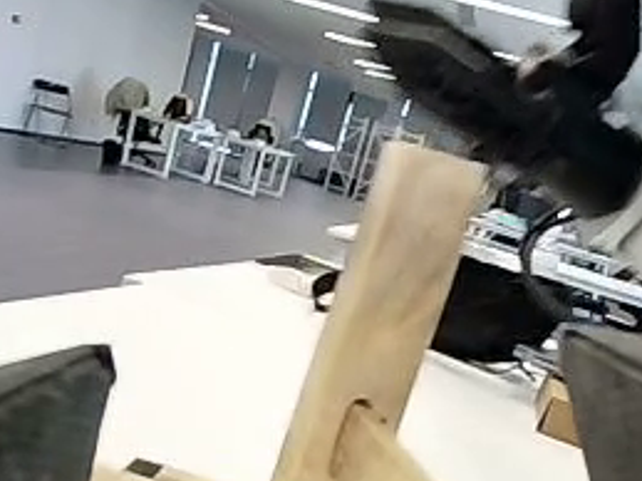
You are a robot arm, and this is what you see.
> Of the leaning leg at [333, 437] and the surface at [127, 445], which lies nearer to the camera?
the leaning leg at [333, 437]
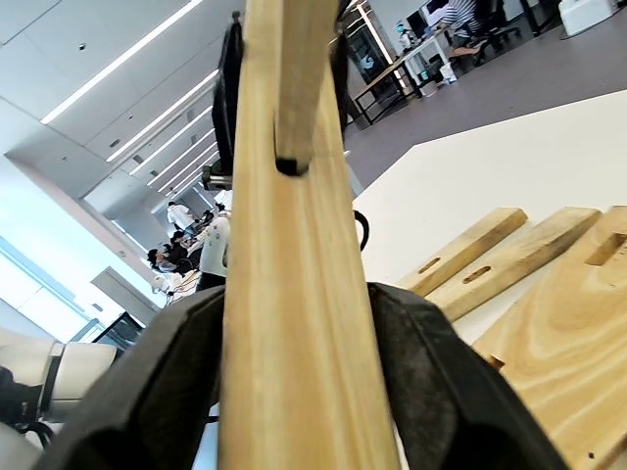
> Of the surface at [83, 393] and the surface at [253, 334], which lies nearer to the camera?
the surface at [253, 334]
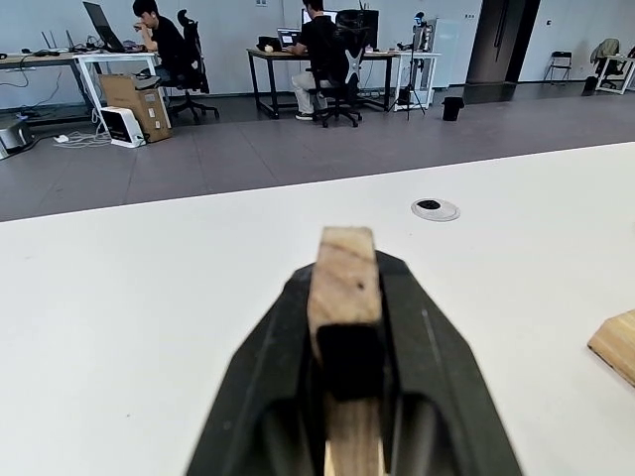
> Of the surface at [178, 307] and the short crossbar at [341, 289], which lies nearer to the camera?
the short crossbar at [341, 289]
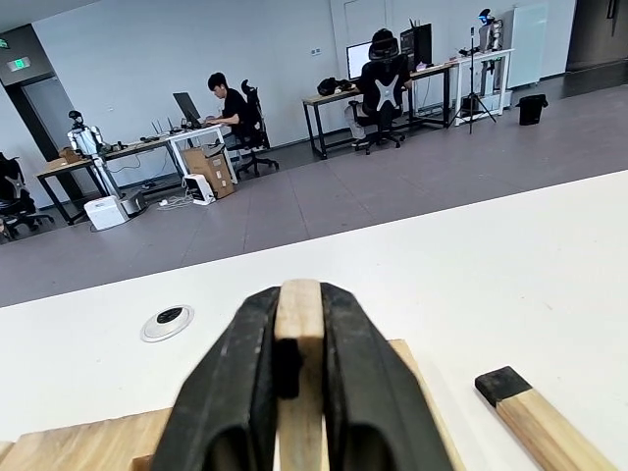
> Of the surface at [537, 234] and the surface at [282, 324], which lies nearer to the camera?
the surface at [282, 324]
